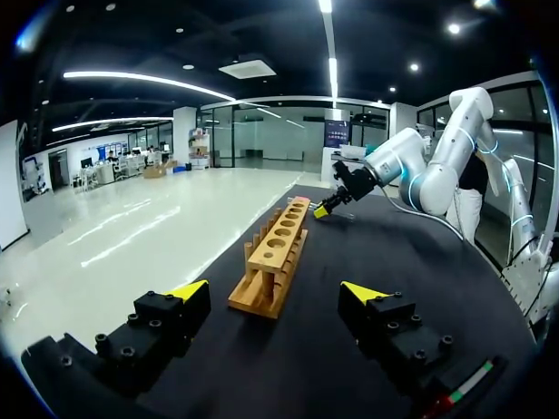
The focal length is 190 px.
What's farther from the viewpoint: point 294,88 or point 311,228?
That would be point 294,88.
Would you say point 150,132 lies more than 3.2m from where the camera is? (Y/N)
Y
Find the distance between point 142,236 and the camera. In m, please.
It's roughly 2.02m from the lens.
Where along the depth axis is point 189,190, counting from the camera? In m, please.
The depth is 3.93m.
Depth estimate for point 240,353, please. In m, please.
Around 0.16m.
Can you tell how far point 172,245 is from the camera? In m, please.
Maybe 1.90m.
